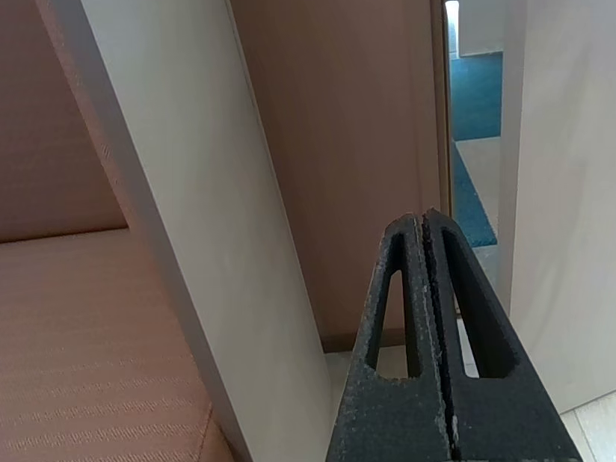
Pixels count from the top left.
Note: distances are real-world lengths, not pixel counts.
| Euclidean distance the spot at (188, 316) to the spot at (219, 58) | 33 centimetres. |
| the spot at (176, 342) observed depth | 58 centimetres. |
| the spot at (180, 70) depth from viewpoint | 48 centimetres. |
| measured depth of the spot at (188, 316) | 43 centimetres. |
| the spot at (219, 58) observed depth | 61 centimetres. |
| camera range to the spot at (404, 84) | 81 centimetres. |
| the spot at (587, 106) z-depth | 53 centimetres. |
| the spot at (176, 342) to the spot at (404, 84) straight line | 54 centimetres. |
